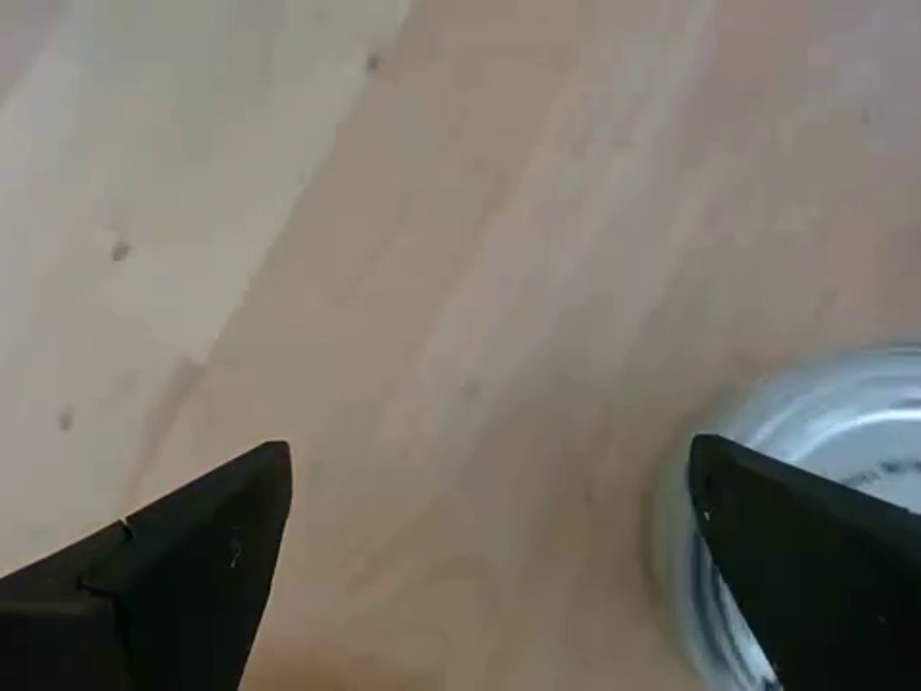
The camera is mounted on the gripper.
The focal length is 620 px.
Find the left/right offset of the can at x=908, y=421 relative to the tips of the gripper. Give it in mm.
right 79 mm
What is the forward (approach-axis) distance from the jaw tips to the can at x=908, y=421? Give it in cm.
0.8 cm
